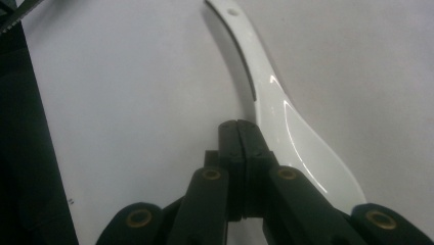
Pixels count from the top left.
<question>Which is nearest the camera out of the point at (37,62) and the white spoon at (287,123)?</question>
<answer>The white spoon at (287,123).</answer>
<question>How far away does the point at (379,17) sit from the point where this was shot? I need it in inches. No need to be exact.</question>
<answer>Looks like 5 inches.</answer>
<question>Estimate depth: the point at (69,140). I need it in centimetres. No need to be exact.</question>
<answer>Maybe 12 centimetres.</answer>
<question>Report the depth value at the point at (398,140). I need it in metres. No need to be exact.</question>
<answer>The depth is 0.11 metres.</answer>
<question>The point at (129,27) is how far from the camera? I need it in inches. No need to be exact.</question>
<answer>Close to 5 inches.</answer>
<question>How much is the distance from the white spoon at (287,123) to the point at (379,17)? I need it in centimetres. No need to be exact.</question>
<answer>Approximately 9 centimetres.</answer>
